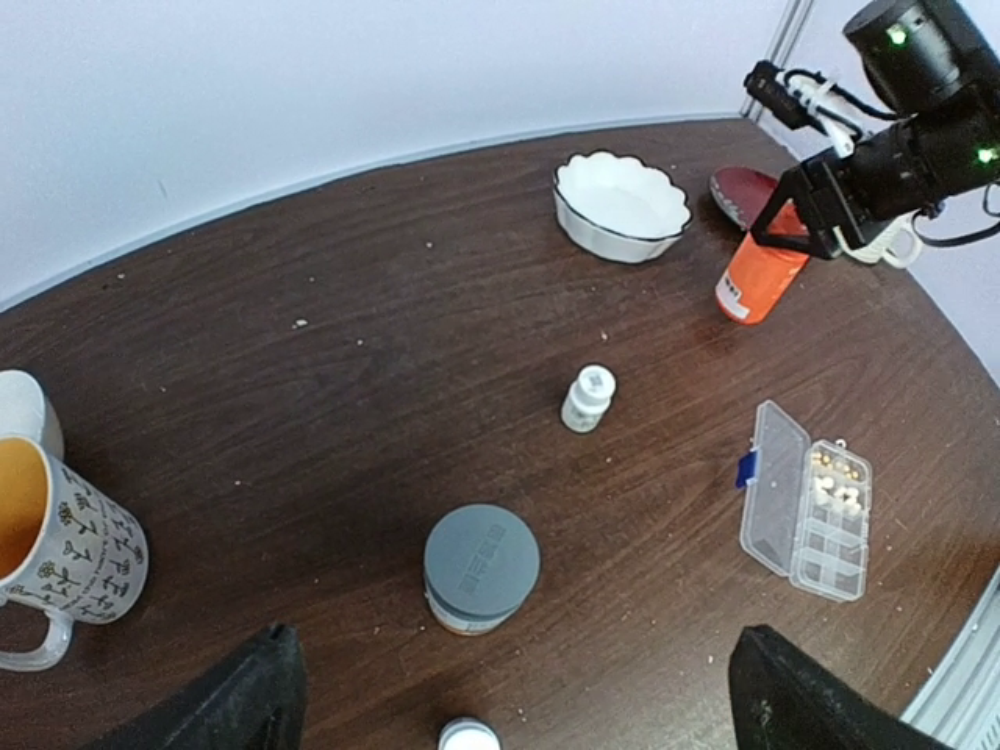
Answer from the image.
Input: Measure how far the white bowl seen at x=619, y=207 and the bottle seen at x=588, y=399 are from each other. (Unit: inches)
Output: The 3D distance between the white bowl seen at x=619, y=207 and the bottle seen at x=588, y=399 comes to 10.6 inches.
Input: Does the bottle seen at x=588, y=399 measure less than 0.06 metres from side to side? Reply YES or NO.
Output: YES.
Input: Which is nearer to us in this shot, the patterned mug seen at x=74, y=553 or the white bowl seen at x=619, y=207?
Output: Of the patterned mug seen at x=74, y=553 and the white bowl seen at x=619, y=207, the camera is closer to the patterned mug.
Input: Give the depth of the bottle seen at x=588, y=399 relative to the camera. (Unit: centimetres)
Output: Looking through the camera, the bottle seen at x=588, y=399 is about 35.0 centimetres away.
